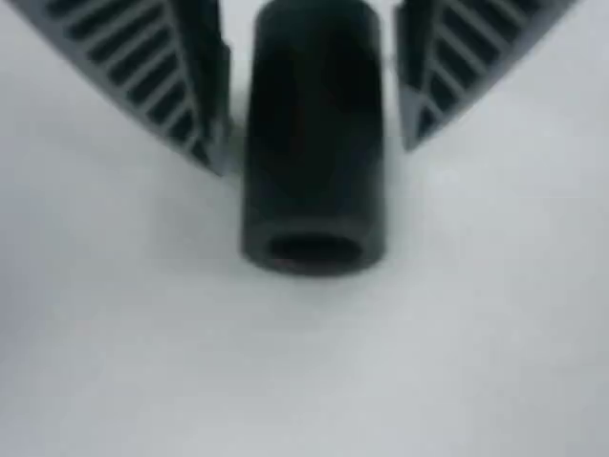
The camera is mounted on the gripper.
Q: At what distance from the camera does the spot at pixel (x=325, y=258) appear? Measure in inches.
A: 4.1 inches.
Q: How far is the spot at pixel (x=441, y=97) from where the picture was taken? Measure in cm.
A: 8.4 centimeters.
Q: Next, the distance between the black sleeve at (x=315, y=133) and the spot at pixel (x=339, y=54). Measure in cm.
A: 1.7 centimeters.
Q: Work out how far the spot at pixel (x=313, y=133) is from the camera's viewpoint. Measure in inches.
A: 3.6 inches.
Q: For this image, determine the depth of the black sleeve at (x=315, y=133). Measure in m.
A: 0.091 meters.
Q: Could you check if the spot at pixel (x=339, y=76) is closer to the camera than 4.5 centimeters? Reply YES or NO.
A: NO.
